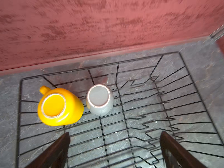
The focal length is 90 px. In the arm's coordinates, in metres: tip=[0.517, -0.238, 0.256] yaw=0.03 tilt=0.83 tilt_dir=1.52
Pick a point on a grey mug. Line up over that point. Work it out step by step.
Grey mug: at (100, 100)
Spot straight below the gripper: (107, 126)
Error right in the image: about -0.021 m
Error up in the image: about 0.056 m
Image right, in the arm's axes = (cos(yaw), sin(yaw)) = (cos(0.03), sin(0.03)) = (1.000, 0.030)
Image up, in the arm's axes = (-sin(yaw), cos(yaw)) = (-0.030, 1.000)
Move = error right * image right + error up * image up = -0.021 * (1.000, 0.030) + 0.056 * (-0.030, 1.000) = (-0.023, 0.055) m
Target = tip + move = (0.517, -0.238) + (-0.023, 0.055) = (0.494, -0.183) m
Length of the move = sqrt((-0.023)^2 + 0.055^2) = 0.060 m
Lined up to begin with (within 0.02 m)? 0.060 >= 0.02, so no
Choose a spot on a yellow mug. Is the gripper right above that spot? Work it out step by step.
Yellow mug: at (59, 106)
Spot straight below the gripper: (107, 126)
Error right in the image: about -0.108 m
Error up in the image: about 0.042 m
Image right, in the arm's axes = (cos(yaw), sin(yaw)) = (cos(0.03), sin(0.03)) = (1.000, 0.030)
Image up, in the arm's axes = (-sin(yaw), cos(yaw)) = (-0.030, 1.000)
Move = error right * image right + error up * image up = -0.108 * (1.000, 0.030) + 0.042 * (-0.030, 1.000) = (-0.109, 0.039) m
Target = tip + move = (0.517, -0.238) + (-0.109, 0.039) = (0.408, -0.199) m
Length of the move = sqrt((-0.109)^2 + 0.039^2) = 0.116 m
Lined up (within 0.02 m)? 0.116 >= 0.02, so no
